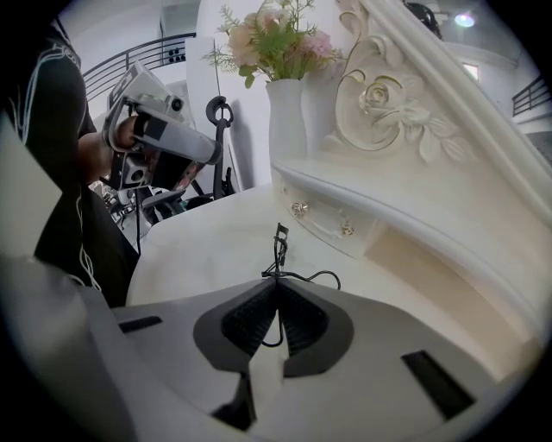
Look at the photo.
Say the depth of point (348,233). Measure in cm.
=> 13.9 cm.
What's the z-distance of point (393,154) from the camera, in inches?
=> 5.5 in.
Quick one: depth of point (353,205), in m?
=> 0.104 m.
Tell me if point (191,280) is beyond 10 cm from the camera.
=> Yep.
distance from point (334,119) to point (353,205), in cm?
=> 19.9 cm.
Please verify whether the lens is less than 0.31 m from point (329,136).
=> Yep.
